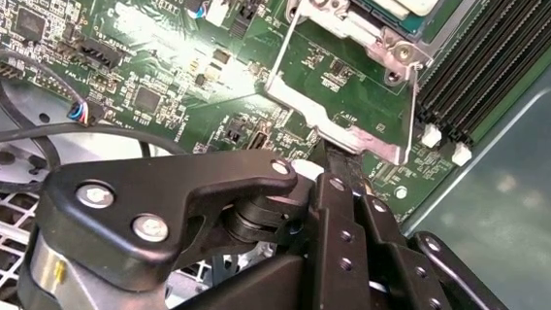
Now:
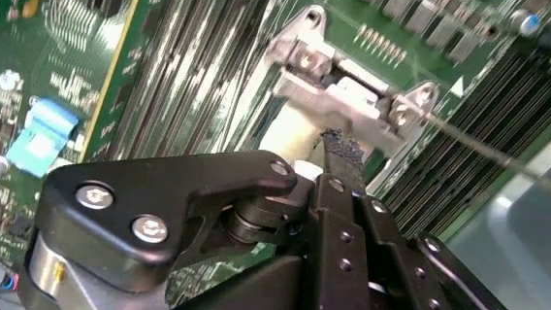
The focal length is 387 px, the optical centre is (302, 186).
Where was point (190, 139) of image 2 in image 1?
out of view
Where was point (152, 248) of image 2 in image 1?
on the gripper
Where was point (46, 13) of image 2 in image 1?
out of view
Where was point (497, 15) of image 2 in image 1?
out of view
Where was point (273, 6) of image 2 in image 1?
out of view
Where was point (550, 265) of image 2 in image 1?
out of view
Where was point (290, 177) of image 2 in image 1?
on the gripper
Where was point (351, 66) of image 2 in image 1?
out of view
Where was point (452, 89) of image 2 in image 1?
out of view
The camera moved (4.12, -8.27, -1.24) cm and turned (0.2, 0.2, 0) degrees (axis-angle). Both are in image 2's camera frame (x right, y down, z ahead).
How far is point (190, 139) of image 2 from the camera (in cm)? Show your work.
Match in image 1: out of view, so can't triangulate
Estimated depth ≈ 16.7 cm
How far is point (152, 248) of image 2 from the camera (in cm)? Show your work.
Match in image 1: it moves with the camera, so can't triangulate
Estimated depth ≈ 6.6 cm
